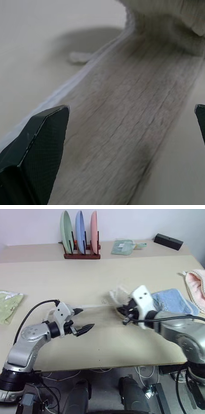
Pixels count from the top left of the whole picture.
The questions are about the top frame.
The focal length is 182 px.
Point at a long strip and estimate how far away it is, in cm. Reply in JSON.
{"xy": [129, 122], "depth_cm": 14.4}
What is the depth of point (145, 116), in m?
0.149
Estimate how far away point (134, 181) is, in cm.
11.5
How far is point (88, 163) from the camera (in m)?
0.121
